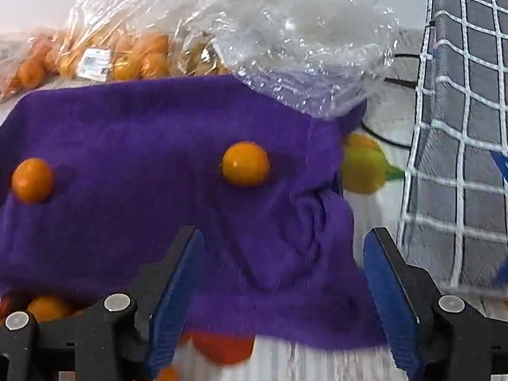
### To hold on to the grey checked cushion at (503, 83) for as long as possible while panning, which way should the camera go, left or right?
right

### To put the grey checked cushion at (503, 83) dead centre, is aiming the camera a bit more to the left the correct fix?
no

